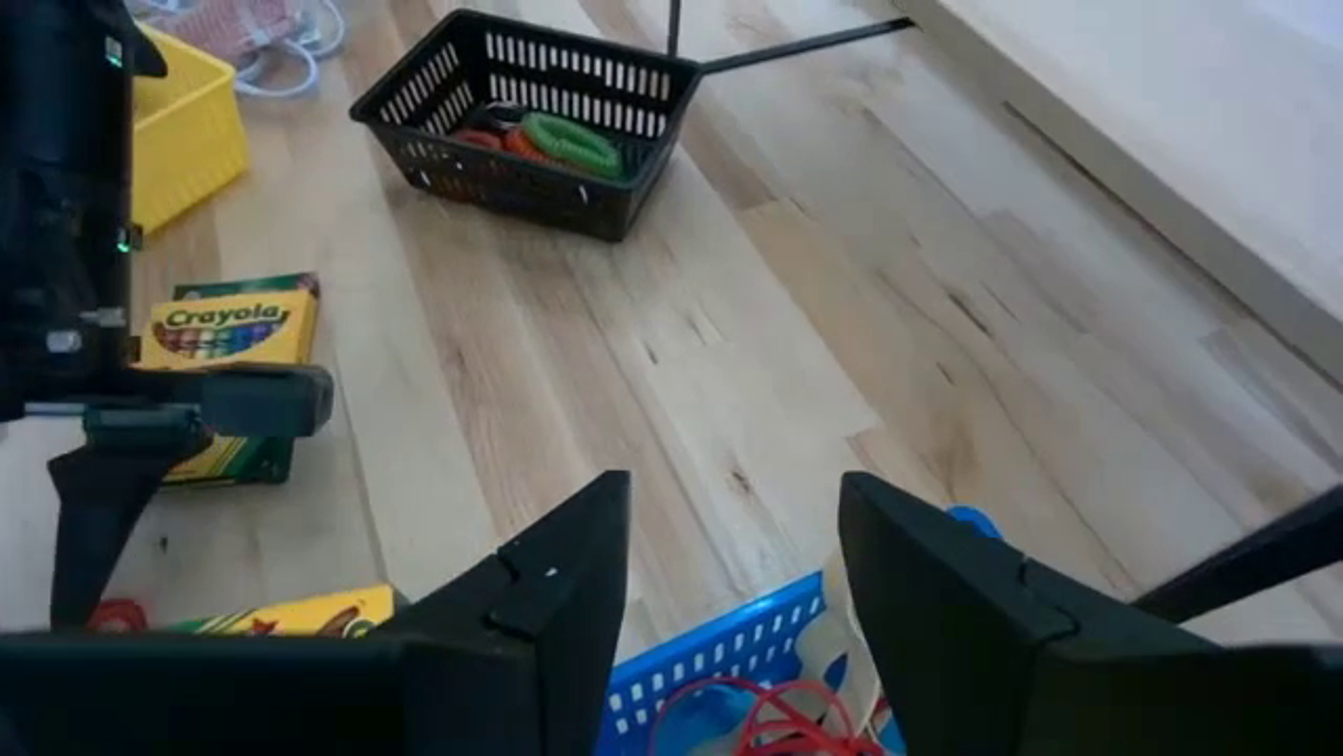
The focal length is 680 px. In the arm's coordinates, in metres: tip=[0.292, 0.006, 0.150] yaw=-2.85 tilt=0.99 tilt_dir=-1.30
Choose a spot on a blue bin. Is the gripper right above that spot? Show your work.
Blue bin: at (714, 670)
Spot straight below the gripper: (695, 671)
Error right in the image: about 0.006 m
Error up in the image: about 0.003 m
Image right, in the arm's axes = (cos(yaw), sin(yaw)) = (cos(-2.85), sin(-2.85)) = (-0.958, -0.287)
Image up, in the arm's axes = (-sin(yaw), cos(yaw)) = (0.287, -0.958)
Move = error right * image right + error up * image up = 0.006 * (-0.958, -0.287) + 0.003 * (0.287, -0.958) = (-0.005, -0.005) m
Target = tip + move = (0.292, 0.006) + (-0.005, -0.005) = (0.287, 0.001) m
Length of the move = sqrt((-0.005)^2 + (-0.005)^2) = 0.007 m
Lined up (within 0.02 m)? 0.007 < 0.02, so yes
